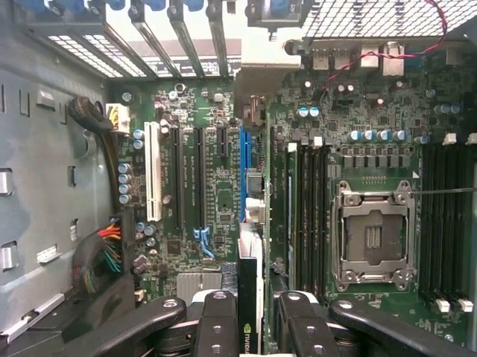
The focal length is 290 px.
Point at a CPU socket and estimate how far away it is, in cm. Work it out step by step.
Pixel: (373, 232)
Endpoints: (373, 192), (373, 282)
Size in the image = 282 - 192 = 90 px
True size ≈ 8.3 cm
Depth = focal length · true size / size in the image = 290 · 8.3 / 90 = 26.7 cm
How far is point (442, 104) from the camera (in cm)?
26.0
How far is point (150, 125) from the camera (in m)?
0.252
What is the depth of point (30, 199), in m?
0.165
